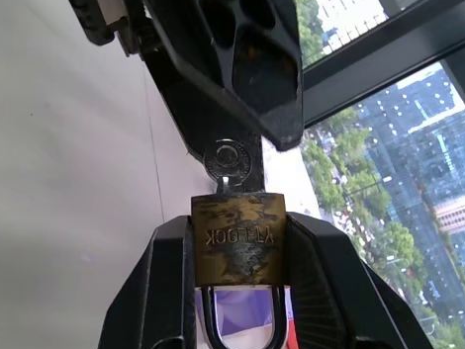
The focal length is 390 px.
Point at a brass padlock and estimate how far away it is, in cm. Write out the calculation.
Pixel: (236, 235)
Endpoints: (238, 193), (238, 285)
Size in the image = 285 - 193 = 92 px
Physical size ≈ 2.2 cm
Depth = focal length × physical size / size in the image = 390 × 2.2 / 92 = 9.3 cm
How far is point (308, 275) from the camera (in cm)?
7.6
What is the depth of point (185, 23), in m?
0.076
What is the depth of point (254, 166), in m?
0.106
